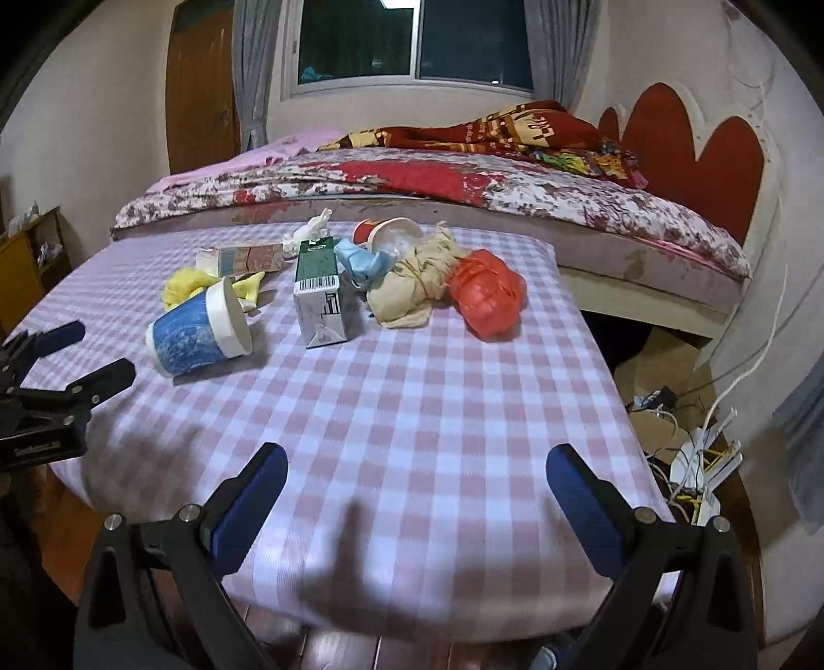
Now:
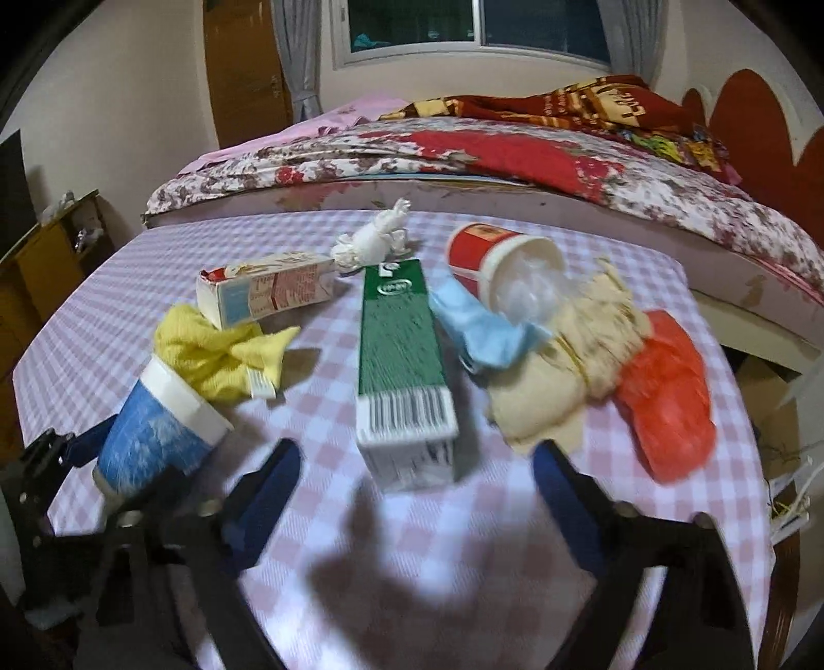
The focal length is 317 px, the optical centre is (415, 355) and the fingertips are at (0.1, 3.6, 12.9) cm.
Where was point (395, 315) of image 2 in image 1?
[316, 256]
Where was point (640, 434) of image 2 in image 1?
[461, 310]
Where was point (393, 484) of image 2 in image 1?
[312, 338]
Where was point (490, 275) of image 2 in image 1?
[371, 240]
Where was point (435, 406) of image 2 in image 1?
[330, 280]
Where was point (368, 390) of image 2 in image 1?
[300, 279]
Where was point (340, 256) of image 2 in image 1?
[285, 246]
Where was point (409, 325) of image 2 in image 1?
[322, 259]
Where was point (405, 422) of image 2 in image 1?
[315, 286]
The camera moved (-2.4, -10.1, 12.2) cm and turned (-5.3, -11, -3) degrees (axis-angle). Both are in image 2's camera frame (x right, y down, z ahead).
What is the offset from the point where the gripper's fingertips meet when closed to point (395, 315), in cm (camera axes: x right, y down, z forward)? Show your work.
In image 1: (316, 256)
Lens distortion: too large to triangulate
Estimated depth ≈ 15.5 cm
Right of the camera = (x − centre x) × depth ÷ focal length = (395 − 415) × 15.5 ÷ 317 = -1.0 cm
Down from the camera = (y − centre y) × depth ÷ focal length = (315 − 355) × 15.5 ÷ 317 = -2.0 cm
From the fingertips = (right, down, depth) − fingertips = (-1.0, -2.0, 15.5) − (0.1, 3.6, 12.9) = (-1.1, -5.6, 2.6) cm
Between the fingers? no
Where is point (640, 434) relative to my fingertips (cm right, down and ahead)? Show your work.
In image 1: (461, 310)
Lens distortion: too large to triangulate
Estimated depth ≈ 13.1 cm
Right of the camera ≈ 11.7 cm
Down from the camera ≈ 4.1 cm
From the fingertips = (right, down, depth) − fingertips = (11.7, 4.1, 13.1) − (0.1, 3.6, 12.9) = (11.6, 0.5, 0.2) cm
Between the fingers? no
